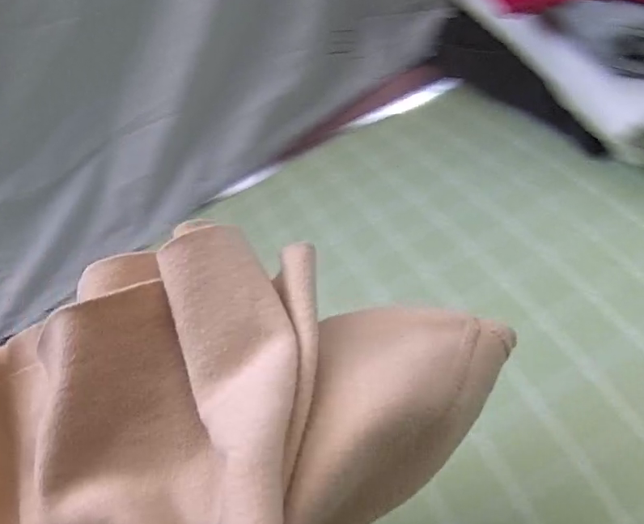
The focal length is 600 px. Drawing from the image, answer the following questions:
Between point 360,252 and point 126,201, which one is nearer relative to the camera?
point 360,252

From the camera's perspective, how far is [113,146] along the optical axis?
612mm

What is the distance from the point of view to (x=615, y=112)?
1.249ft

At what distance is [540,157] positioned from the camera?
1.631 ft

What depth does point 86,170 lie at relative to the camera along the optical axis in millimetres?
616

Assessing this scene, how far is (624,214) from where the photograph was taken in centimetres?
40.6

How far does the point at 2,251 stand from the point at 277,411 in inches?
23.69

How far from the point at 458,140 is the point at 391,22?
0.577 feet

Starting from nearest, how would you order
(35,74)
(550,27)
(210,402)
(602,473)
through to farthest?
1. (210,402)
2. (602,473)
3. (550,27)
4. (35,74)

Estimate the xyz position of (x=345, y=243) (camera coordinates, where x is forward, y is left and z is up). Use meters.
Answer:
(0.499, -0.019, 0.016)

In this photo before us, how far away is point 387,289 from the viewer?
43.4cm

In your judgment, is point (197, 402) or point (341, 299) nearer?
point (197, 402)

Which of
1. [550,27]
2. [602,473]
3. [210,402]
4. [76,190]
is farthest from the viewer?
[76,190]

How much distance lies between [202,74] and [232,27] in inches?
2.28

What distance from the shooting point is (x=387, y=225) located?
0.496 meters

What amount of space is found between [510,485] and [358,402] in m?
0.192

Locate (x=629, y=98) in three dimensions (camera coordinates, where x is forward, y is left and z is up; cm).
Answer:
(37.7, -21.6, 12.5)

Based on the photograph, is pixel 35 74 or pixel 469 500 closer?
pixel 469 500

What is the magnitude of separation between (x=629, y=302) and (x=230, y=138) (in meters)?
0.441

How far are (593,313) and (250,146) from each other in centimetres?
41.7

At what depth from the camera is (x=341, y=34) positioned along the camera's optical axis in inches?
24.70

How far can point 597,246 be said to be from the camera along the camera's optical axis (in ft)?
1.280

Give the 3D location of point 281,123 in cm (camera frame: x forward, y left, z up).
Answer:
(64.9, 4.2, 15.3)
